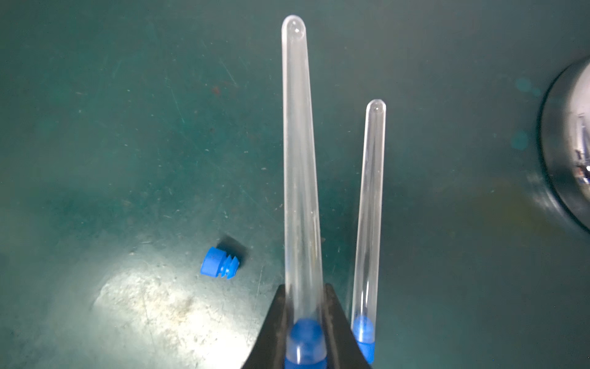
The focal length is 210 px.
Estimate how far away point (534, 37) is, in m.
0.171
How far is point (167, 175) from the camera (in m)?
0.152
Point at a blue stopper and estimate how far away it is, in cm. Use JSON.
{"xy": [220, 265], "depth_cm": 13.2}
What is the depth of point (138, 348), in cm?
13.7
